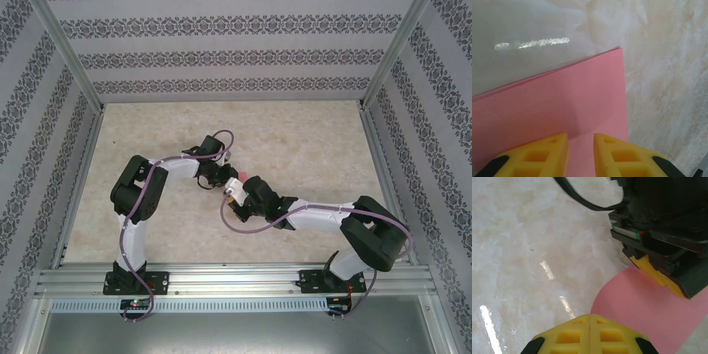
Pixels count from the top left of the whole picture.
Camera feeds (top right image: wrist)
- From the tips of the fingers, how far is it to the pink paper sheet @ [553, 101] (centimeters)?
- 3.2 centimeters
